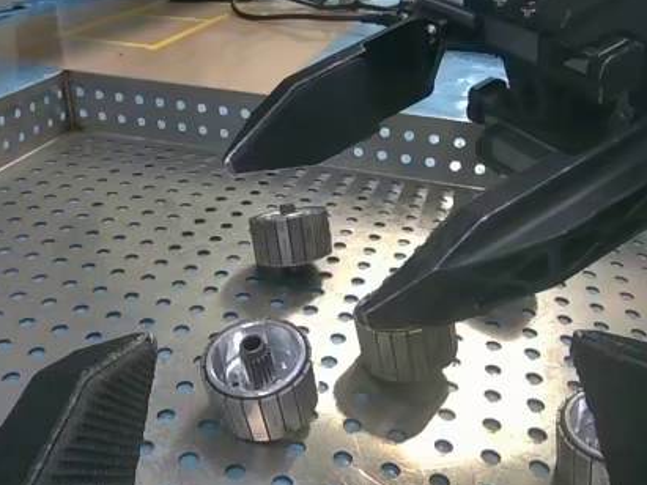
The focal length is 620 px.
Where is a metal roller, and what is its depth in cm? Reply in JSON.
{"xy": [255, 364], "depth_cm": 18.8}
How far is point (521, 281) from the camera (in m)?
0.13
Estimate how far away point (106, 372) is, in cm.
7.8
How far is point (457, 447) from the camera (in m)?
0.19
